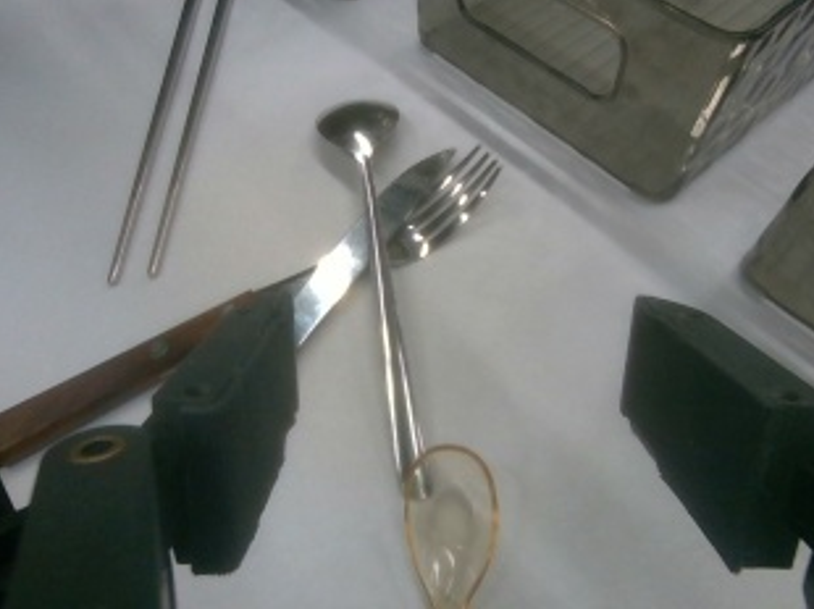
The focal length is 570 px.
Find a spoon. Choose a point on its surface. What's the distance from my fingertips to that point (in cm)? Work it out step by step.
Where the fingertips would meet: at (454, 327), depth: about 11.2 cm
Spoon: at (450, 515), depth: about 17.2 cm
Forward = object depth - fingertip depth = 17.2 - 11.2 = 6.0 cm
Right of the fingertips: about 0.4 cm
Down from the fingertips: about 6.0 cm
Straight-line distance = sqrt(forward^2 + right^2 + down^2) = sqrt(6.0^2 + 0.4^2 + 6.0^2) = 8.5 cm
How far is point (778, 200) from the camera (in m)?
0.23
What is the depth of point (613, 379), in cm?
19.3
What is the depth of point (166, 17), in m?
0.31
